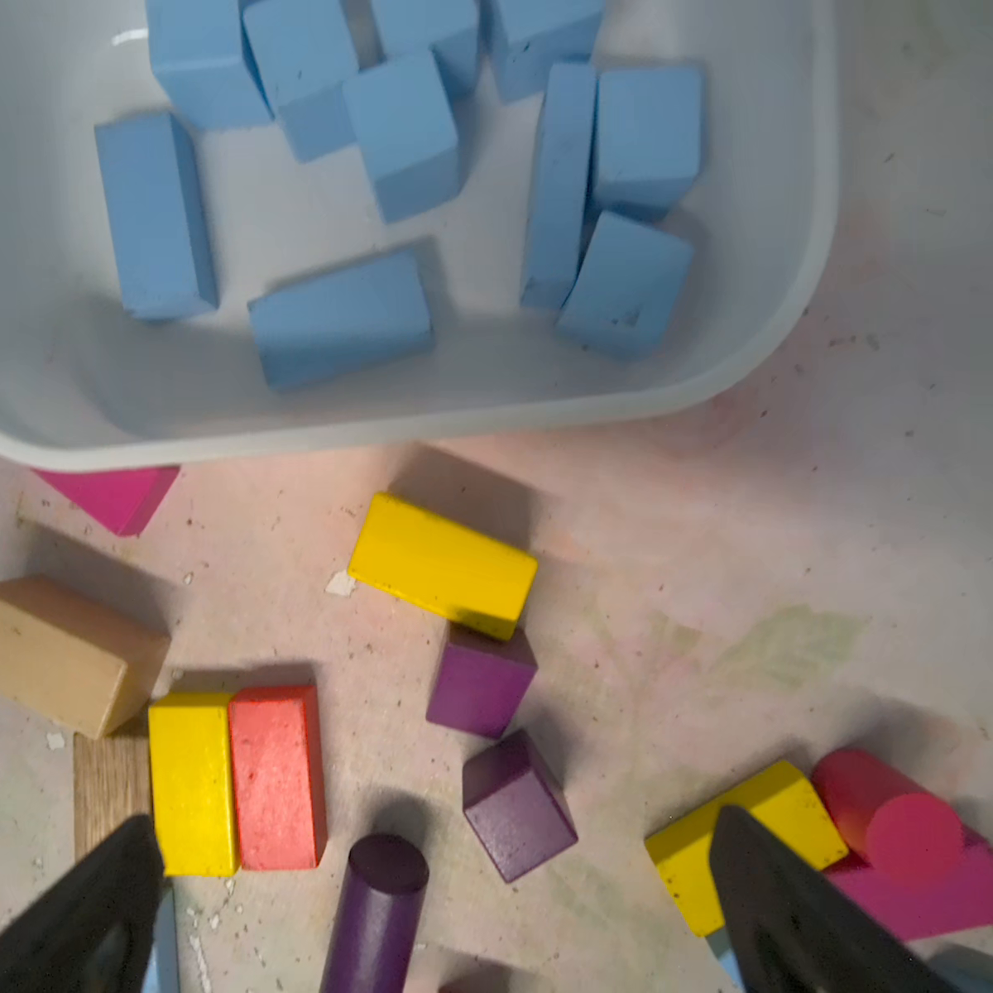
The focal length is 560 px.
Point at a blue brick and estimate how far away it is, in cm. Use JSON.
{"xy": [344, 322], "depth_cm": 19.0}
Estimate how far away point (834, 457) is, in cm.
20.1
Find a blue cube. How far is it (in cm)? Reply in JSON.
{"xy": [400, 112], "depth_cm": 17.2}
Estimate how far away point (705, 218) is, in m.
0.180
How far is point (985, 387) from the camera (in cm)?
19.7
